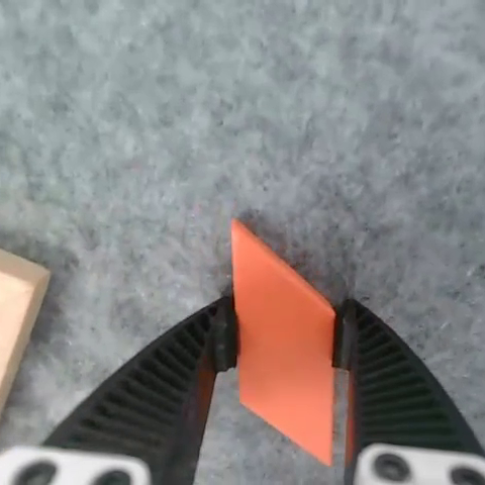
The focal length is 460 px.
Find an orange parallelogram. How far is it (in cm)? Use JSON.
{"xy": [283, 338], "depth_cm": 11.8}
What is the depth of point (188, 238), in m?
0.118
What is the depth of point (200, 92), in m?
0.107
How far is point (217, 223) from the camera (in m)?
0.117
